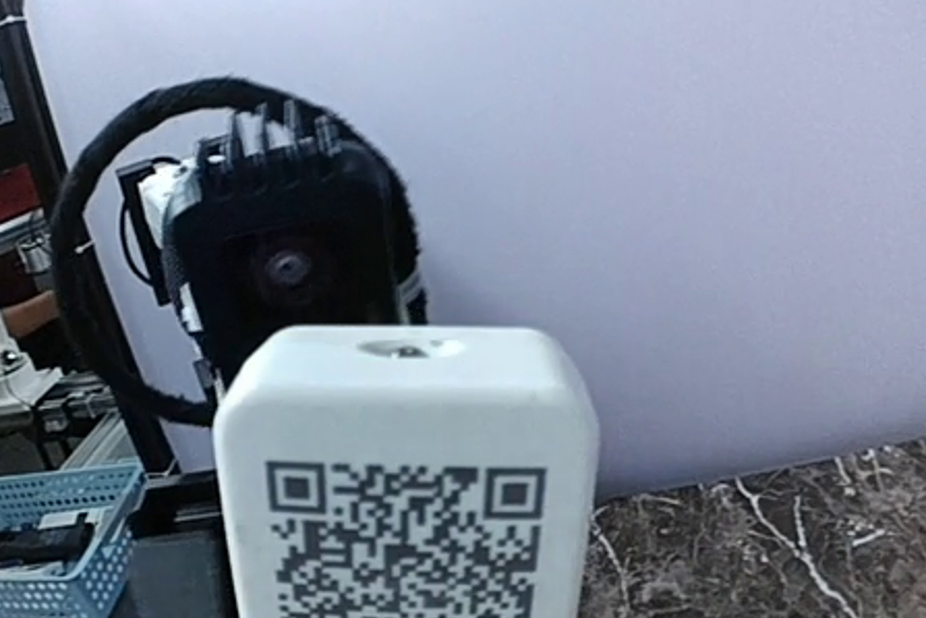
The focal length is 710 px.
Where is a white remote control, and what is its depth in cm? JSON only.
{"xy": [409, 465], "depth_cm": 6.7}
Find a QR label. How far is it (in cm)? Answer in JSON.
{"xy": [409, 567], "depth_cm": 7.1}
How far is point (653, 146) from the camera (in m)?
0.606
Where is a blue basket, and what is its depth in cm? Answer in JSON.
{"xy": [77, 598], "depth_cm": 65.1}
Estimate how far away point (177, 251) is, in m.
0.113
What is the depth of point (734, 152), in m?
0.599
